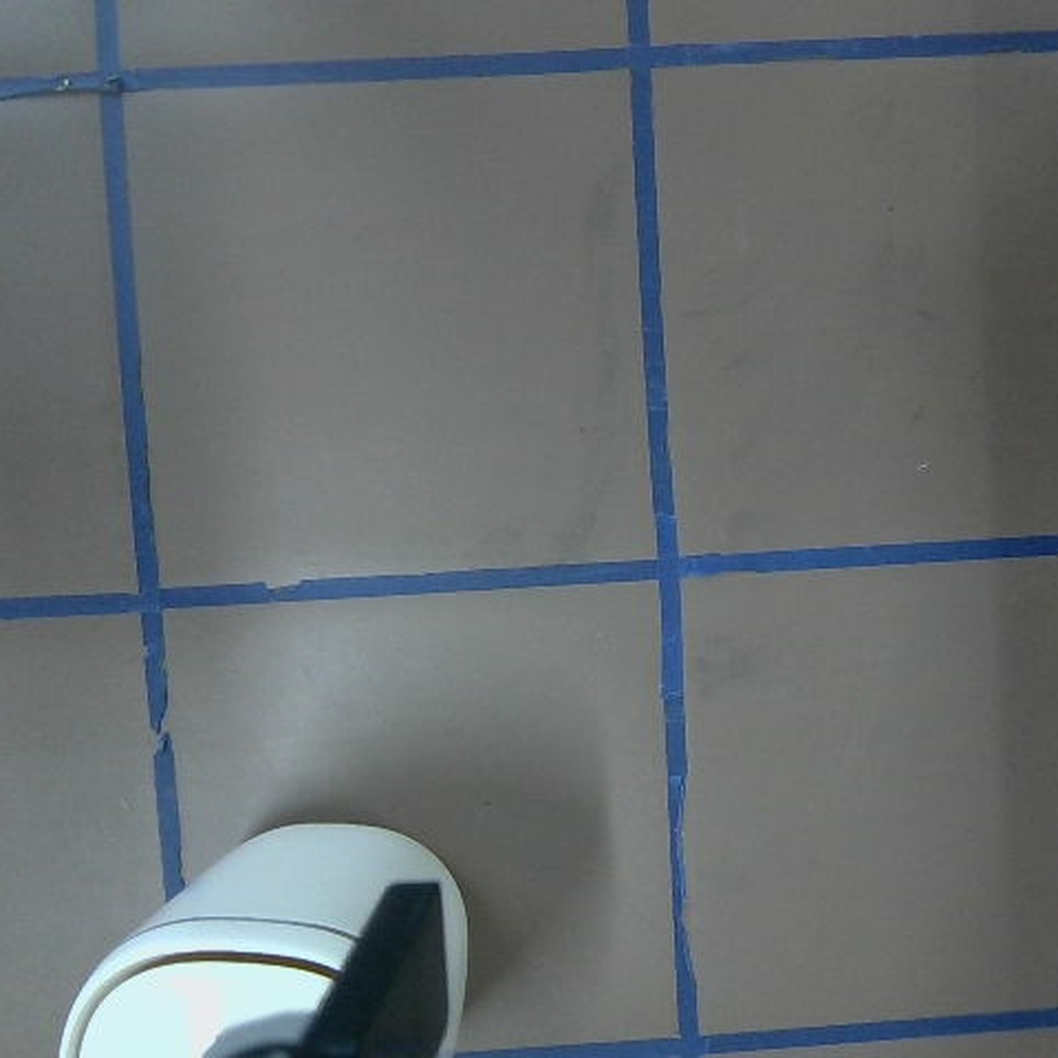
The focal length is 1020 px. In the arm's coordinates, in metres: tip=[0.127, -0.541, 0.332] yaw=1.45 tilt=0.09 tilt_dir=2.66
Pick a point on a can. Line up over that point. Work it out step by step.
Can: at (274, 937)
Spot straight below the gripper: (679, 644)
Offset right in the picture ≈ -0.148 m
Offset up in the picture ≈ -0.085 m
Picture right, in the arm's axes = (cos(yaw), sin(yaw)) = (cos(1.45), sin(1.45)) = (0.121, 0.993)
Picture up, in the arm's axes = (-sin(yaw), cos(yaw)) = (-0.993, 0.121)
Move = offset right × picture right + offset up × picture up = -0.148 × (0.121, 0.993) + (-0.085) × (-0.993, 0.121) = (0.066, -0.157) m
New position = tip + move = (0.127, -0.541) + (0.066, -0.157) = (0.193, -0.698) m
Distance to move = √(0.066² + (-0.157)²) = 0.170 m
Already lined up (within 0.02 m)? 0.170 ≥ 0.02, so no
